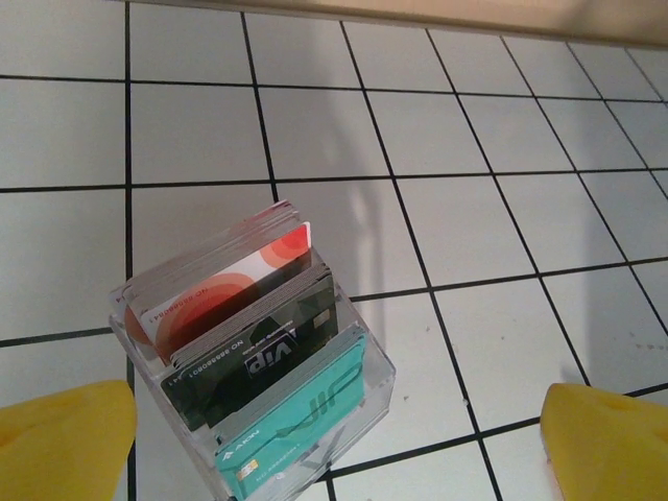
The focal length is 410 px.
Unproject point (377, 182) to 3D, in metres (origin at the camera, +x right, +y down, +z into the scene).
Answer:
(0.037, -0.057, 0.334)

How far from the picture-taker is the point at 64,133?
287 mm

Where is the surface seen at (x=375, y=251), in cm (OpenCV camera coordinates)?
(3.2, -0.1, 30.3)

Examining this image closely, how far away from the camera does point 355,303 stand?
28.0 centimetres

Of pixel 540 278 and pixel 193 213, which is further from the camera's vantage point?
pixel 540 278

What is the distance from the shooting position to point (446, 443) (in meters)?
0.251

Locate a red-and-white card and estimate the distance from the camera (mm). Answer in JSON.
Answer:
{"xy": [239, 277], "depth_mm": 191}

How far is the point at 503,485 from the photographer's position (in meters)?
0.248

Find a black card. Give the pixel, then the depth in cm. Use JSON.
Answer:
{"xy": [261, 351], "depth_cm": 20.1}

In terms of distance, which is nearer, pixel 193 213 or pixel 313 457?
pixel 313 457

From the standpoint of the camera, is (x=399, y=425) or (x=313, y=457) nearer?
(x=313, y=457)

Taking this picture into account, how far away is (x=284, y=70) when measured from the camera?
14.49 inches

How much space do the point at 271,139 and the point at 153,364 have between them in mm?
206

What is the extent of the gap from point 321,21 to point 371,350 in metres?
0.333

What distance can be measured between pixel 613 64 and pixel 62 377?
654 millimetres

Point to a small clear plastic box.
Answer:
(381, 382)

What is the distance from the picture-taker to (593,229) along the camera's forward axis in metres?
0.368

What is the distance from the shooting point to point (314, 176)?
1.053ft

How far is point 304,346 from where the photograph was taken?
22.3 cm

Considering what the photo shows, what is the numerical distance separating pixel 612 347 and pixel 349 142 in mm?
262
